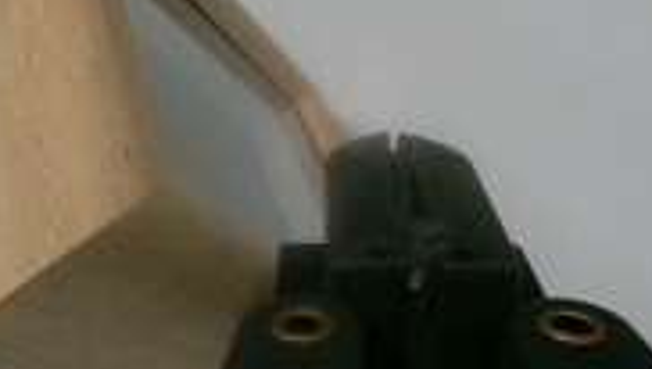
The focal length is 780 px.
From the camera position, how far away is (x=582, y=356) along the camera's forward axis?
0.214 feet

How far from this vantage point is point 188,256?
0.072 metres

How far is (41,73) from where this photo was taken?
7.7 centimetres

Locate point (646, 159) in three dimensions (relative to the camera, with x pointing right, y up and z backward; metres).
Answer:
(0.089, 0.007, -0.217)

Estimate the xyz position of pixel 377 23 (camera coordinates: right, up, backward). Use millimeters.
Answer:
(18, 55, -267)

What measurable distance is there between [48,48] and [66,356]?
1.21 inches

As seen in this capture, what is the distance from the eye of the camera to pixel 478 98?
240 millimetres

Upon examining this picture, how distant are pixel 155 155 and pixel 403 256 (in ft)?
0.081

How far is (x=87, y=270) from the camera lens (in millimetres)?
67

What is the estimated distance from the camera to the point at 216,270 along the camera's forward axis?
76 mm

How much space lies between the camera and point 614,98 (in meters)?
0.233

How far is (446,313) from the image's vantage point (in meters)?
0.074

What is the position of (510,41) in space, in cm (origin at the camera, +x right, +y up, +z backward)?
(6.0, 4.7, -25.4)

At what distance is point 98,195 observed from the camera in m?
0.066

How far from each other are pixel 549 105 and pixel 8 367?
7.63 inches

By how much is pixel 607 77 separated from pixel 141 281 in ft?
0.661

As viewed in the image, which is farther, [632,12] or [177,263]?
[632,12]

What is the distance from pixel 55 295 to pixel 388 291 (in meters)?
0.030
